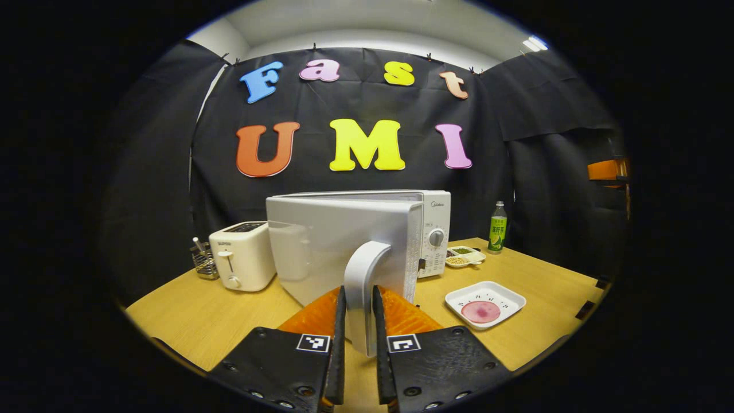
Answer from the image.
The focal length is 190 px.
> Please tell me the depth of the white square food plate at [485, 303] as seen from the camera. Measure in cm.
26.9 centimeters
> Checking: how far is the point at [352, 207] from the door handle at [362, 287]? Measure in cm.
6.7 centimeters
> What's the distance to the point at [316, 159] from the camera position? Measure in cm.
73.6 centimeters
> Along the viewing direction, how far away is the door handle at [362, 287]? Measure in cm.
11.1 centimeters
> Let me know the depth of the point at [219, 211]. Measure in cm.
62.4 centimeters
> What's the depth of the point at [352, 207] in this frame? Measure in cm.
14.1 centimeters
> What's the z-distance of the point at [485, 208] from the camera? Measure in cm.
83.8 centimeters
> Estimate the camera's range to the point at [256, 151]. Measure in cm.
66.0 centimeters
